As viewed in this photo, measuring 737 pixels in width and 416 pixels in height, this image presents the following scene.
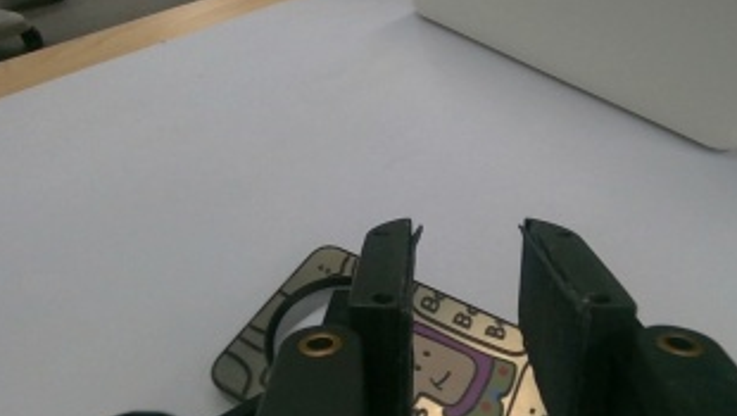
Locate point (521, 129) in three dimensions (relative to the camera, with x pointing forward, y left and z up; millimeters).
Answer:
(309, -93, 48)

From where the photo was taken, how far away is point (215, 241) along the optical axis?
10.09 inches

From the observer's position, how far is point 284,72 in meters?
0.366

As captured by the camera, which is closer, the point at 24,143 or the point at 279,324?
the point at 279,324

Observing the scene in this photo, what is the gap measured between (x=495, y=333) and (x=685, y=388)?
14.4 centimetres

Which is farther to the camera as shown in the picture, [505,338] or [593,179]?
[593,179]

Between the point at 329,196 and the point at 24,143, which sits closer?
the point at 329,196

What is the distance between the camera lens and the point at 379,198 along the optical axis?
272 millimetres

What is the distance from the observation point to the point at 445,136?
30.7 centimetres

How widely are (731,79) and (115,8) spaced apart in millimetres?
1951

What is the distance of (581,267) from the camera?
8.2 cm

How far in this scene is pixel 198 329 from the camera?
8.70 inches

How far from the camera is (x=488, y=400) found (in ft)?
0.586

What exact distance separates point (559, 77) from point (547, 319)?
0.291m

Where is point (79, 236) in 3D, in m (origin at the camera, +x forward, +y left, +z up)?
(0.264, 0.140, -0.014)

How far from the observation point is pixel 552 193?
10.55 inches

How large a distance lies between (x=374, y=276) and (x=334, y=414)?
0.097 feet

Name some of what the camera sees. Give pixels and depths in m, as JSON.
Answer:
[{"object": "bin", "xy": [671, 29], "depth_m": 0.264}, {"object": "case", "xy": [469, 412], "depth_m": 0.176}]
